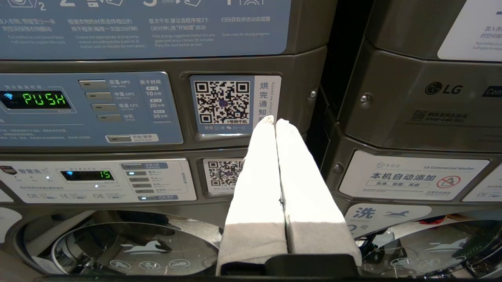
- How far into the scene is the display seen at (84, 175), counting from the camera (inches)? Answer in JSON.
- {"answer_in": 14.8}
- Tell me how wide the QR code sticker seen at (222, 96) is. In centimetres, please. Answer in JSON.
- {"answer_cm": 6.1}
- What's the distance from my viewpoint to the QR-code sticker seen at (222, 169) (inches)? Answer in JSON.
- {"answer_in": 15.1}
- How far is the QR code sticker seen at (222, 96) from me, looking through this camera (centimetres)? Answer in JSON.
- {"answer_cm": 29.4}
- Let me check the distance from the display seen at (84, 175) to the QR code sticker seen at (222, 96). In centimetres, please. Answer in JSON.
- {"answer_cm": 24.9}
